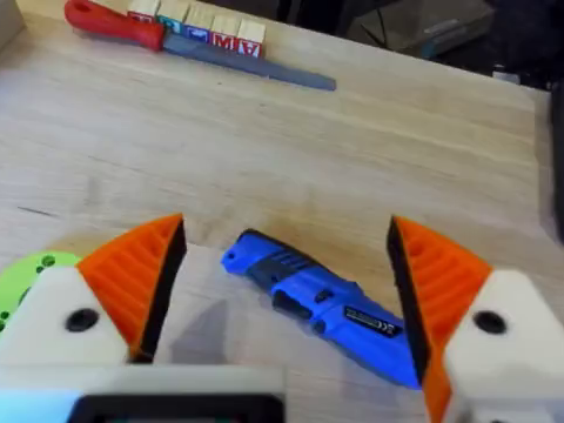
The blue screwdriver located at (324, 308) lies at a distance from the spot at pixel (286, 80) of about 28.1 cm.
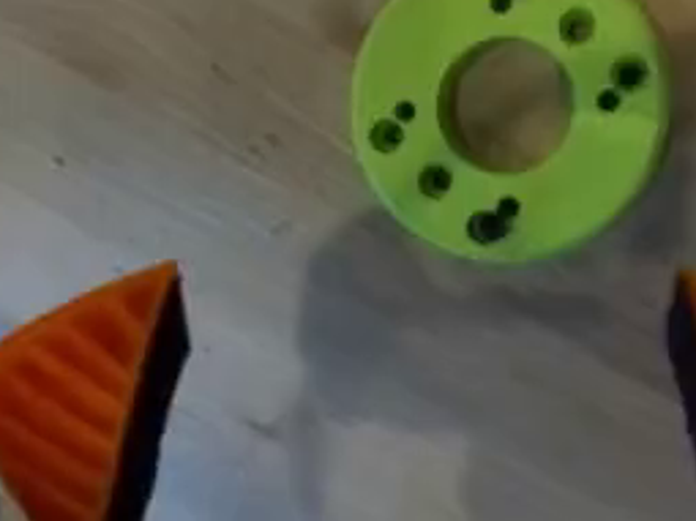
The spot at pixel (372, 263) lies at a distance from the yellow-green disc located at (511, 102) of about 6.6 cm.
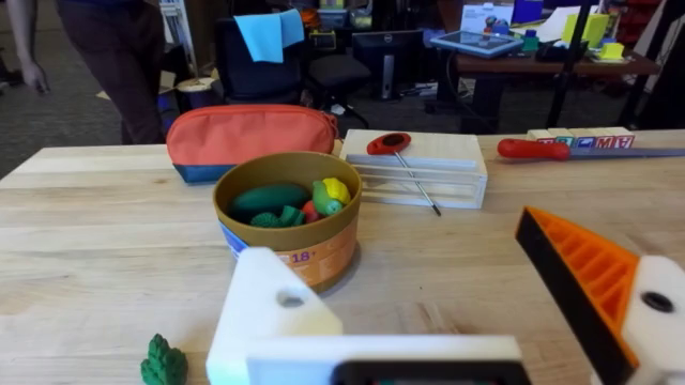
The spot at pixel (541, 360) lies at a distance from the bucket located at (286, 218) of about 25.0 cm.
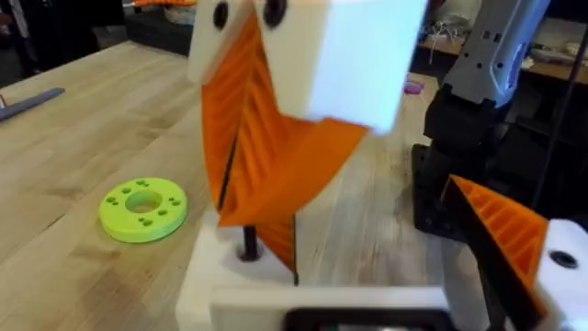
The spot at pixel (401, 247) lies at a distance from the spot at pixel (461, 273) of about 6.7 cm.
